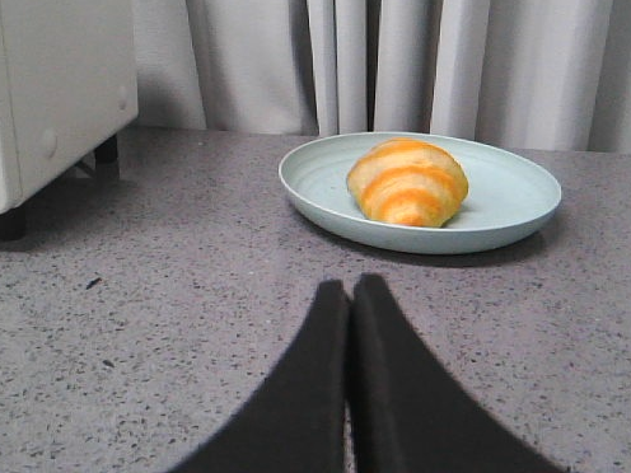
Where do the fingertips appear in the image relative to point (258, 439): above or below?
above

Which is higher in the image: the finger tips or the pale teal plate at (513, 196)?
the pale teal plate at (513, 196)

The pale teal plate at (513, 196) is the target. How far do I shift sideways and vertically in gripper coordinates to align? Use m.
0.124 right; 0.126 down

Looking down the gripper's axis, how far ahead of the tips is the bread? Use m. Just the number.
0.275

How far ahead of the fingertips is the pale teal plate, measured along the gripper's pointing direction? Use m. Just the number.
0.334

